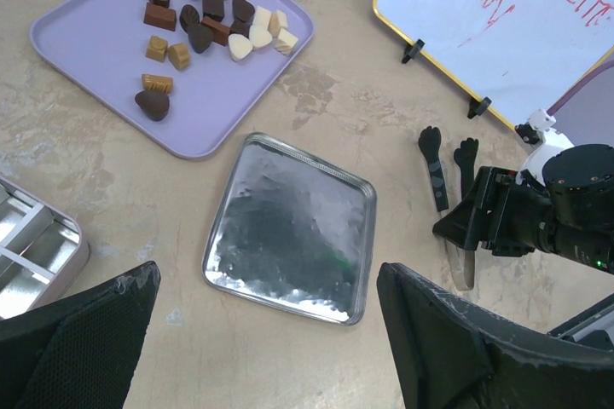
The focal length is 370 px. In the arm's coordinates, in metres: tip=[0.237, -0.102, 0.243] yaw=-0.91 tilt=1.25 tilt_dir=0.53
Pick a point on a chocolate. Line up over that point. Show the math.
Chocolate: pixel (153, 100)
Spot straight below the gripper: (193, 321)
Error right in the image ≈ -0.069 m
Error up in the image ≈ 0.216 m
Image right, in the arm's axes = (cos(yaw), sin(yaw)) = (cos(-0.91), sin(-0.91)) = (0.614, -0.790)
Image up, in the arm's axes = (-sin(yaw), cos(yaw)) = (0.790, 0.614)
Move = error right × image right + error up × image up = -0.069 × (0.614, -0.790) + 0.216 × (0.790, 0.614) = (0.128, 0.187) m
Target = tip + move = (0.237, -0.102) + (0.128, 0.187) = (0.365, 0.085) m
Length of the move = √(0.128² + 0.187²) = 0.227 m
Lined up before moving (within 0.02 m)? 0.227 ≥ 0.02, so no
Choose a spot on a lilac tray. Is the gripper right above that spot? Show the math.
Lilac tray: pixel (89, 36)
Spot straight below the gripper: (193, 321)
Error right in the image ≈ -0.144 m
Error up in the image ≈ 0.293 m
Image right, in the arm's axes = (cos(yaw), sin(yaw)) = (cos(-0.91), sin(-0.91)) = (0.614, -0.790)
Image up, in the arm's axes = (-sin(yaw), cos(yaw)) = (0.790, 0.614)
Move = error right × image right + error up × image up = -0.144 × (0.614, -0.790) + 0.293 × (0.790, 0.614) = (0.143, 0.294) m
Target = tip + move = (0.237, -0.102) + (0.143, 0.294) = (0.380, 0.192) m
Length of the move = √(0.143² + 0.294²) = 0.327 m
Lined up (within 0.02 m)? 0.327 ≥ 0.02, so no
